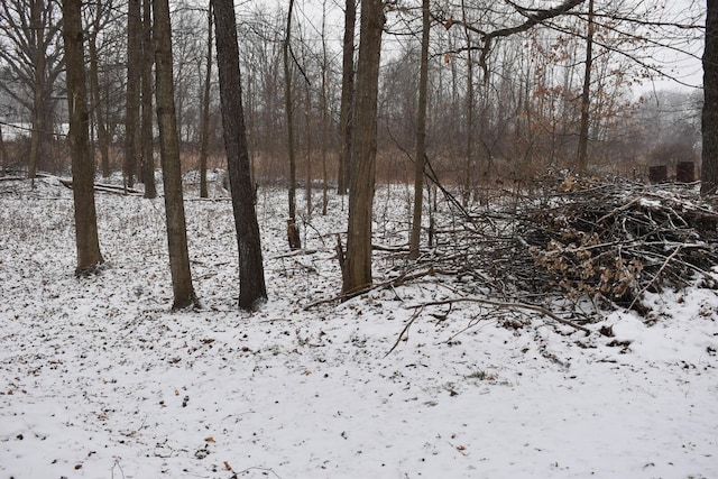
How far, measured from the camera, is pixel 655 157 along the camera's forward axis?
2623cm

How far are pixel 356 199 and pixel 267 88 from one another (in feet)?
50.7

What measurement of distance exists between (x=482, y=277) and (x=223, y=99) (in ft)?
13.7

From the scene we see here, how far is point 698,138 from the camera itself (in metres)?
43.8

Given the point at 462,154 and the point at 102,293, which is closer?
the point at 102,293

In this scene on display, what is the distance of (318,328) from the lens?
19.5 ft

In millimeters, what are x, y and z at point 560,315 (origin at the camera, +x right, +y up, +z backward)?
(2214, -839, -5367)

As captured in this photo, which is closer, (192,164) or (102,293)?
(102,293)

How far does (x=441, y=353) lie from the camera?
482 centimetres

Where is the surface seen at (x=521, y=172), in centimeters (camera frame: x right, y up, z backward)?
(245, 102, -739)

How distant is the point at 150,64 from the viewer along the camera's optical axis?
16.8 meters

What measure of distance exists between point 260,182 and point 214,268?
1366 cm

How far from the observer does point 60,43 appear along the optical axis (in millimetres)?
22531

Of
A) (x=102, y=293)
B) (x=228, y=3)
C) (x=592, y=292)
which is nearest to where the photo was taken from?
(x=592, y=292)

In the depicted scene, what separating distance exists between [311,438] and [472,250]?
4356 millimetres

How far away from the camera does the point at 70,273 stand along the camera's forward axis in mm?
9375

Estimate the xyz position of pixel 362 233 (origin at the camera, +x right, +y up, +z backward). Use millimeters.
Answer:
(53, 76, -6602)

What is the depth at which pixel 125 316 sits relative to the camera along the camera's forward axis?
23.2 feet

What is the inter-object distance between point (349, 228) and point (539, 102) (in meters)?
7.72

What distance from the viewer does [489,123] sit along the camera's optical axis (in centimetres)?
1784

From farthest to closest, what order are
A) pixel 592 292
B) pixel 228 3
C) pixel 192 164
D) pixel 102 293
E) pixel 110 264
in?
pixel 192 164
pixel 110 264
pixel 102 293
pixel 228 3
pixel 592 292

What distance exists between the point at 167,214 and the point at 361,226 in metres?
2.78

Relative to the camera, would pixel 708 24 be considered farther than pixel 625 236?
Yes
